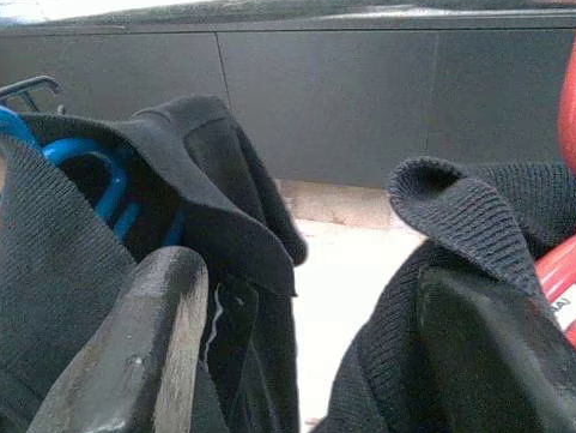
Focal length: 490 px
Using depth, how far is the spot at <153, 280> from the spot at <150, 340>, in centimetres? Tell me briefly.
The estimated distance from the spot at <150, 340> to the spot at <153, 280> is 1.8 centimetres.
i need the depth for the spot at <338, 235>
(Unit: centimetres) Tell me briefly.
From the viewpoint of this photo, the spot at <338, 235> is 113.0 centimetres away.
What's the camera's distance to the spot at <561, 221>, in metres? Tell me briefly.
The range from the camera to the spot at <561, 221> is 0.103 metres.
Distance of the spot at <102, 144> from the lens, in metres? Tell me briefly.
The camera sees the spot at <102, 144> at a depth of 0.185 metres.
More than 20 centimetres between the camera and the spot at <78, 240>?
no
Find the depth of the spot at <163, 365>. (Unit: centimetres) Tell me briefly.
The camera is separated from the spot at <163, 365> by 6.4 centimetres.
